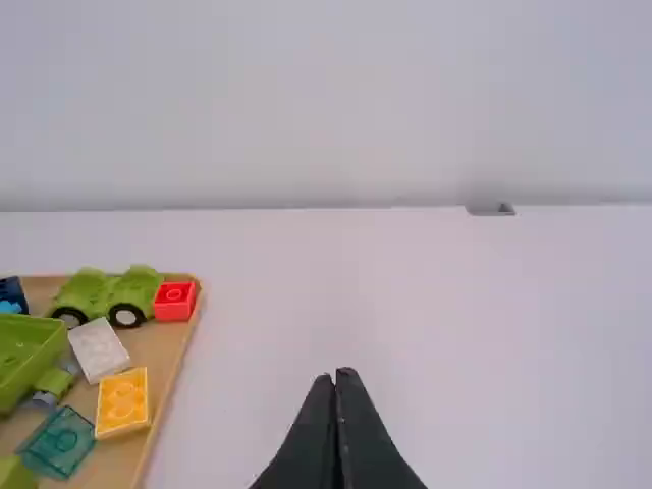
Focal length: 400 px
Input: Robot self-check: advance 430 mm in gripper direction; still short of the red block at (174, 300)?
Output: No.
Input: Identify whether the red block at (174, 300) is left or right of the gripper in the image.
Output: Left.
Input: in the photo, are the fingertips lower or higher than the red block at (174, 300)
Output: Lower.
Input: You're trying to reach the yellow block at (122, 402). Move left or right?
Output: Left.
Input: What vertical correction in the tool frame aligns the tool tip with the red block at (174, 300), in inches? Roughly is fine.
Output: Down: 5 in.
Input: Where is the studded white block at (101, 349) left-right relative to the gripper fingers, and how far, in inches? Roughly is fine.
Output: Left: 8 in.
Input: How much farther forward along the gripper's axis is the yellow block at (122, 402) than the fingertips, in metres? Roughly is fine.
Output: 0.13 m.
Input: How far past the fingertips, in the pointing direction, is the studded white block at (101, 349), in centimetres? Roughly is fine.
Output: 18 cm.
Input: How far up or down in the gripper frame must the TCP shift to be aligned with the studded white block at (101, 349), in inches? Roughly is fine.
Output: Down: 6 in.
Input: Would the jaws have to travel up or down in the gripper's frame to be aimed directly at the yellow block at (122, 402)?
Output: Down.
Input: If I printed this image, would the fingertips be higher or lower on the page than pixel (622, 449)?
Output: Higher.
